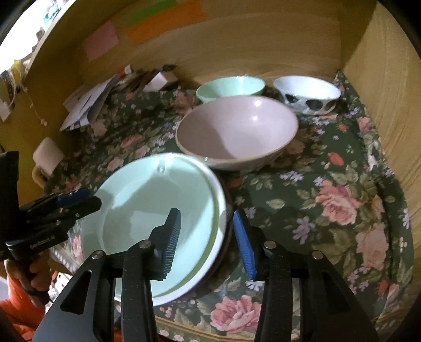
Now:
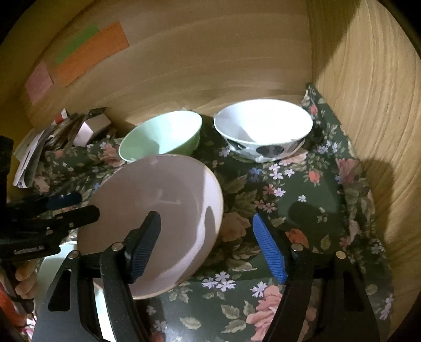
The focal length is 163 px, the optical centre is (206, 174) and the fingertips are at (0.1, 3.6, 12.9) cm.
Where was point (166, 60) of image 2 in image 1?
[236, 36]
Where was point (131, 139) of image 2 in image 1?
[204, 90]
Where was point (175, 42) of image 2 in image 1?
[244, 24]
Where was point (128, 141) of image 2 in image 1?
[201, 90]
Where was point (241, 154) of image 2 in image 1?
[294, 106]
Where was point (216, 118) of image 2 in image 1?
[275, 82]
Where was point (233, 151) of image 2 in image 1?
[288, 104]
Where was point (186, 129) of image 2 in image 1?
[252, 88]
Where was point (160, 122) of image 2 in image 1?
[229, 80]
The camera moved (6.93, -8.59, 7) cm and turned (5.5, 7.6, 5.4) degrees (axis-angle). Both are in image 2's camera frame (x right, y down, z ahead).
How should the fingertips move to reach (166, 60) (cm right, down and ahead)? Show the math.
In image 1: (236, 36)
Lens distortion: too large to triangulate
Depth by eye ≈ 22.2 cm
Right of the camera ≈ -6.7 cm
Down from the camera ≈ -19.4 cm
From the fingertips = (right, down, depth) - fingertips = (-6.7, -19.4, 22.2) - (0.1, 3.6, 12.9) = (-6.8, -23.0, 9.3) cm
Would closing now pinch that exact spot? no
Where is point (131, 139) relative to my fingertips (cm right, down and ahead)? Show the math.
In image 1: (204, 90)
Lens distortion: too large to triangulate
Depth by eye ≈ 27.3 cm
Right of the camera ≈ -13.6 cm
Down from the camera ≈ -6.5 cm
From the fingertips = (right, down, depth) - fingertips = (-13.6, -6.5, 27.3) - (0.1, 3.6, 12.9) = (-13.7, -10.1, 14.4) cm
Would closing now pinch that exact spot? no
